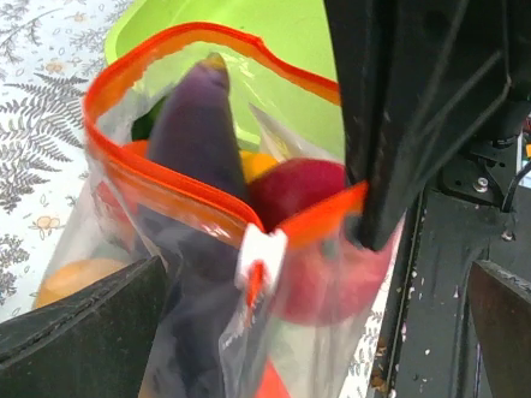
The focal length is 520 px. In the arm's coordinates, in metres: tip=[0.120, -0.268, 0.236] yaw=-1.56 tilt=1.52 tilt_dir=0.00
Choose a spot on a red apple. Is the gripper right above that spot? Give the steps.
Red apple: pixel (332, 273)
Going straight down, the gripper lands at: (309, 289)
Offset right in the picture ≈ 0.008 m
Offset up in the picture ≈ 0.010 m
Picture right, in the arm's axes = (cos(yaw), sin(yaw)) = (cos(-1.56), sin(-1.56)) = (0.011, -1.000)
Picture up, in the arm's axes = (-sin(yaw), cos(yaw)) = (1.000, 0.011)
Move = offset right × picture right + offset up × picture up = 0.008 × (0.011, -1.000) + 0.010 × (1.000, 0.011) = (0.010, -0.008) m
Target = tip + move = (0.120, -0.268) + (0.010, -0.008) = (0.130, -0.276) m
Length of the move = √(0.010² + (-0.008)²) = 0.013 m
Lined up (within 0.02 m)? 0.013 < 0.02, so yes
